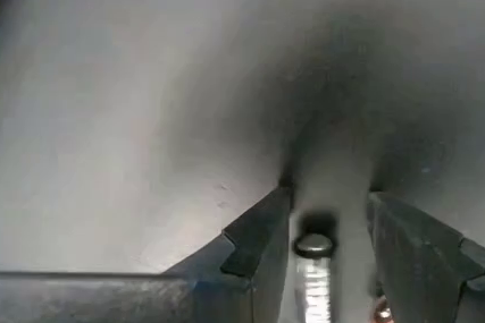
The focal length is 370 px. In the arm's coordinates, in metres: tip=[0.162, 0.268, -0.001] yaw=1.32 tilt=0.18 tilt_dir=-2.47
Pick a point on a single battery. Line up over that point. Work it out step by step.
Single battery: at (316, 278)
Spot straight below the gripper: (331, 208)
Offset right in the picture ~ -0.004 m
Offset up in the picture ~ -0.021 m
Picture right, in the arm's axes = (cos(yaw), sin(yaw)) = (cos(1.32), sin(1.32)) = (0.248, 0.969)
Picture up, in the arm's axes = (-sin(yaw), cos(yaw)) = (-0.969, 0.248)
Move = offset right * picture right + offset up * picture up = -0.004 * (0.248, 0.969) + (-0.021) * (-0.969, 0.248) = (0.019, -0.009) m
New position = tip + move = (0.162, 0.268) + (0.019, -0.009) = (0.181, 0.259) m
Length of the move = sqrt(0.019**2 + (-0.009)**2) = 0.021 m
Already lined up (within 0.02 m)? 0.021 >= 0.02, so no
